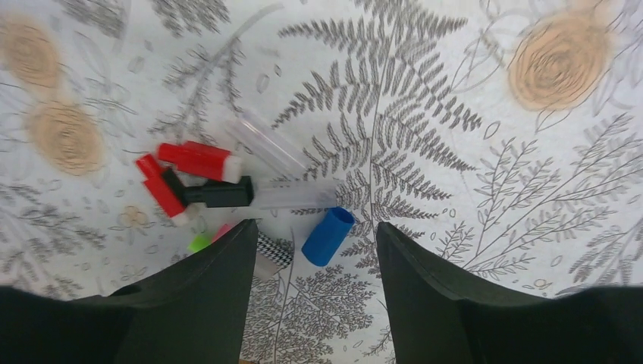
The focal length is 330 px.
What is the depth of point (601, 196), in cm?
16.3
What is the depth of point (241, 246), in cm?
11.6
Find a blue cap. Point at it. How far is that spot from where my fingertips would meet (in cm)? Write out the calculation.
Where the fingertips would meet: pixel (318, 226), depth ~ 14.9 cm
Blue cap: pixel (327, 236), depth ~ 16.6 cm
Forward = object depth - fingertip depth = 16.6 - 14.9 = 1.7 cm
Right of the fingertips ~ 0.5 cm
Down from the fingertips ~ 0.7 cm
Distance = sqrt(forward**2 + right**2 + down**2) = sqrt(1.7**2 + 0.5**2 + 0.7**2) = 1.9 cm
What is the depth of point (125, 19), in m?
0.142
